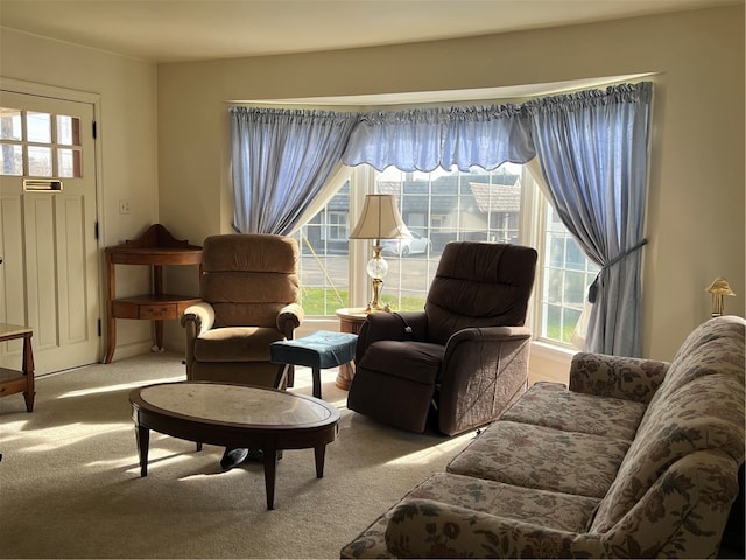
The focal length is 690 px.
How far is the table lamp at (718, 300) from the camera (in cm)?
352.3
